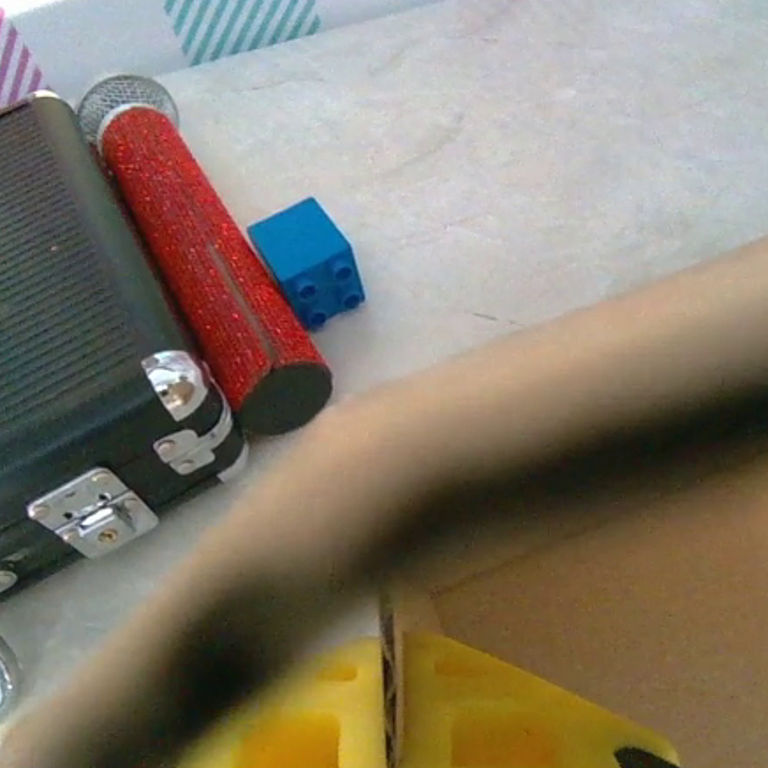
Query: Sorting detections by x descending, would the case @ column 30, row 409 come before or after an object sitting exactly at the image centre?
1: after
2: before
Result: 1
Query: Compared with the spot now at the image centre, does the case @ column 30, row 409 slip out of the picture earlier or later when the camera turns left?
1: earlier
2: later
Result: 2
